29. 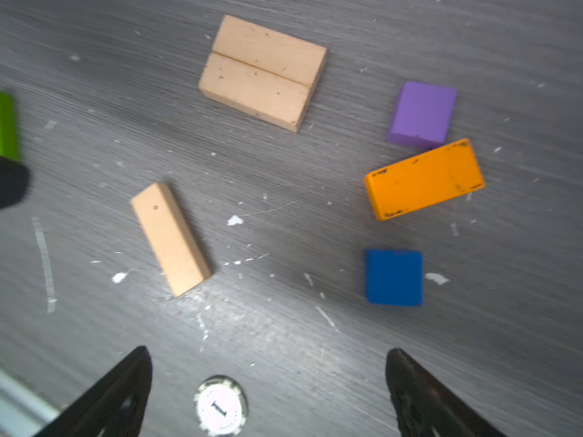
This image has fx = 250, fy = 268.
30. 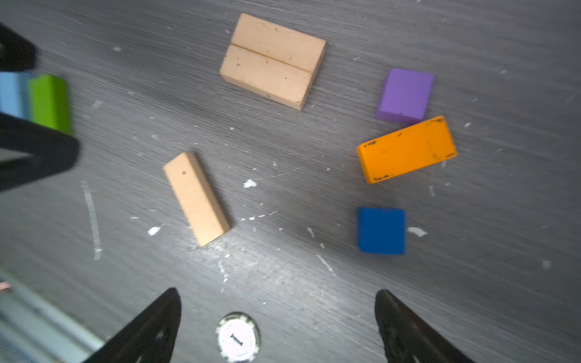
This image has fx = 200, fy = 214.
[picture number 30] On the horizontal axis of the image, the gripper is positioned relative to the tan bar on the right.
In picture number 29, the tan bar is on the left.
